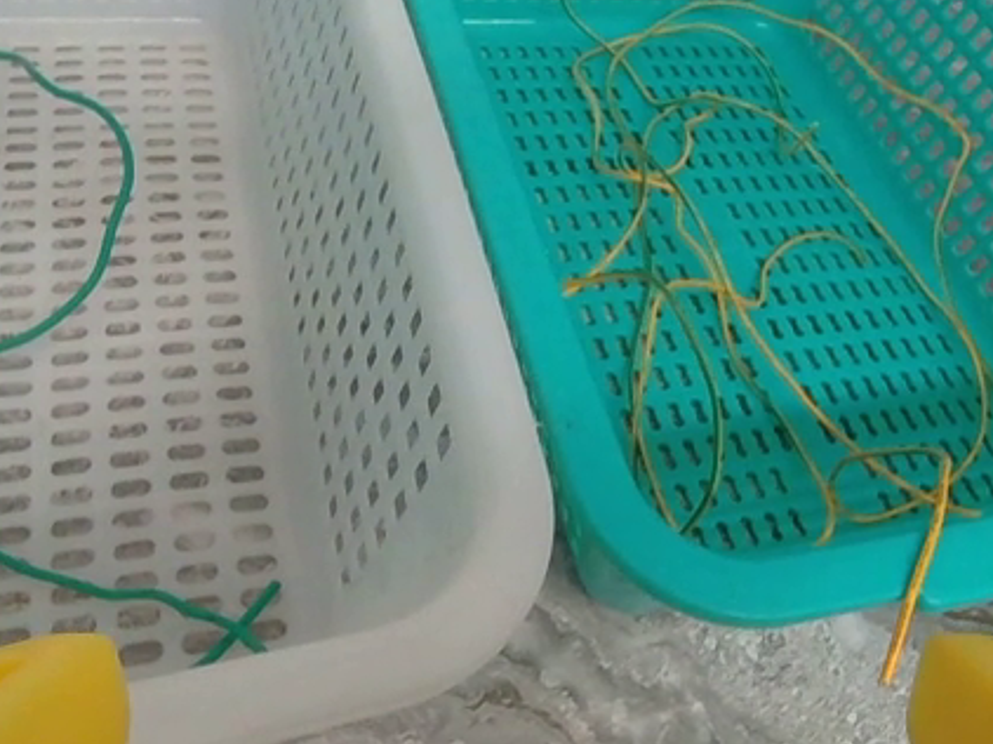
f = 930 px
Pushed sideways the short way to the frame's border, which border does the white basket at column 281, row 396 hit, left or right?
Answer:
left
Would you be wrong to say the white basket at column 281, row 396 is in neither the centre nor the left of the picture?
Answer:
yes
